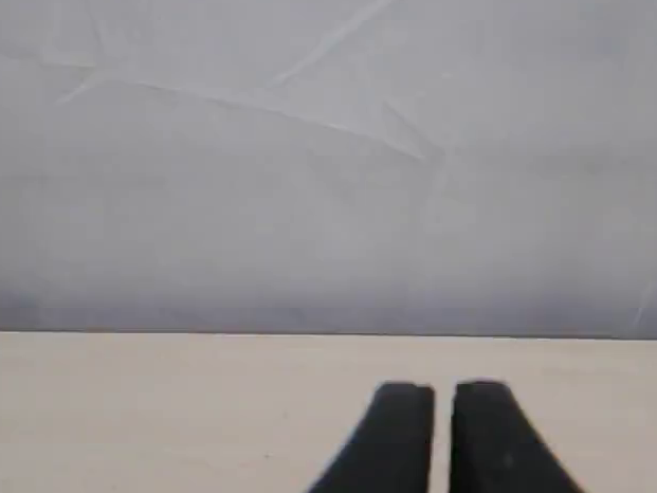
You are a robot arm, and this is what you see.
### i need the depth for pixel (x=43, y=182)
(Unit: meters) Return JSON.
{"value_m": 0.741}

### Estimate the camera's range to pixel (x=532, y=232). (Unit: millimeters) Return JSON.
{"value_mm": 746}

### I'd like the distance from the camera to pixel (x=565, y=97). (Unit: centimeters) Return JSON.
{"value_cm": 70.8}

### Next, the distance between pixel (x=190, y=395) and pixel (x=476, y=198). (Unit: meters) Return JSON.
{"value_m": 0.266}

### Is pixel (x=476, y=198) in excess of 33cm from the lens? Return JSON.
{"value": true}

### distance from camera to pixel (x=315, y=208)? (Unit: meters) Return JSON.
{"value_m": 0.744}

